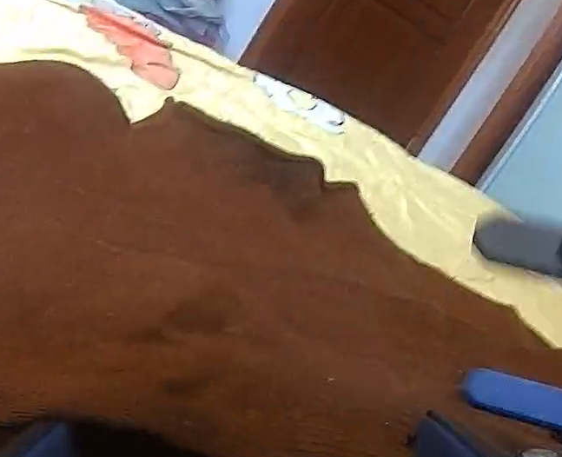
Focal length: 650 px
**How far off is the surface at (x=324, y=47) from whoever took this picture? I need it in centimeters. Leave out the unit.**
245.7

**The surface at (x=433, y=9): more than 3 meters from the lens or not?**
No.

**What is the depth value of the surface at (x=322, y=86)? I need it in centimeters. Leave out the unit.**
253.9

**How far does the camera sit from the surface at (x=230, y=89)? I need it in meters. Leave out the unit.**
0.551

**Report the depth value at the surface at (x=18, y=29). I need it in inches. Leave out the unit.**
15.5

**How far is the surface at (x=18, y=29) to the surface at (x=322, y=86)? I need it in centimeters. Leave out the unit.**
221.3

